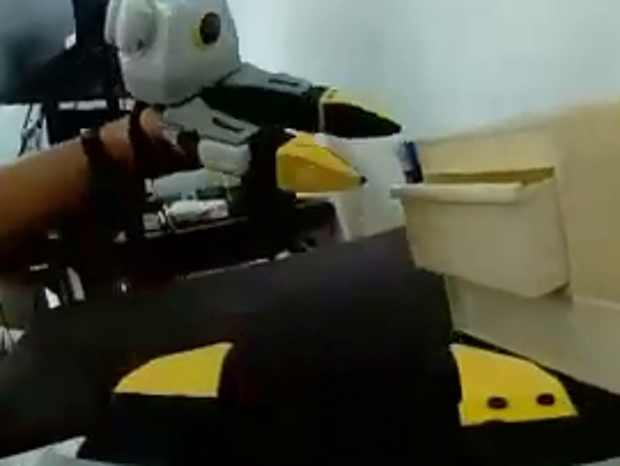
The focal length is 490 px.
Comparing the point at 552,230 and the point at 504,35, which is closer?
the point at 552,230

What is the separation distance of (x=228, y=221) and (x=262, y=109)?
3.520 feet

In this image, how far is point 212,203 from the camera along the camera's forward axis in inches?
59.15

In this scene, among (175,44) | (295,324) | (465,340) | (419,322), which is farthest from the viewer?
(295,324)

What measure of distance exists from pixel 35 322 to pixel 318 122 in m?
0.52

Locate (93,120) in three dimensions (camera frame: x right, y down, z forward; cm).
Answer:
(-52.3, -24.5, 105.6)

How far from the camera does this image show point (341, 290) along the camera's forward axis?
53.4 cm

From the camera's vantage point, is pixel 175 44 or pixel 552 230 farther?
pixel 175 44

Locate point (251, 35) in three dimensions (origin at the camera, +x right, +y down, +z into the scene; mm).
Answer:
(-269, -857, 1995)

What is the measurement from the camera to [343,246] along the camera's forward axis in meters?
0.77

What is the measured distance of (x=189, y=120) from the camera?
11.46 inches

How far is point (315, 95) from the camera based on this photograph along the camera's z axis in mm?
309

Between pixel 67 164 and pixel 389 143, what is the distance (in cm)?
75.4

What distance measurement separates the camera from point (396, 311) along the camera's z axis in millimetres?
427

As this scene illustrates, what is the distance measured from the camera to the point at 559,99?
50.4cm

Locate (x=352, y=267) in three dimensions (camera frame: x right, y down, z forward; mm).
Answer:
(54, 45, 630)

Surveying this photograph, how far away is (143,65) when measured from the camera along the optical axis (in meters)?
0.28

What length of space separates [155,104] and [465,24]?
51.8 centimetres

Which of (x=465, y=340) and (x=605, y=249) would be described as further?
(x=465, y=340)

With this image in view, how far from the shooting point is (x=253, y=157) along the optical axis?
0.28 m

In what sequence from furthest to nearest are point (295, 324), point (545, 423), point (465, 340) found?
point (295, 324)
point (465, 340)
point (545, 423)

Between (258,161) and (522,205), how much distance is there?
15.2cm

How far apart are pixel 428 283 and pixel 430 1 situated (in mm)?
477
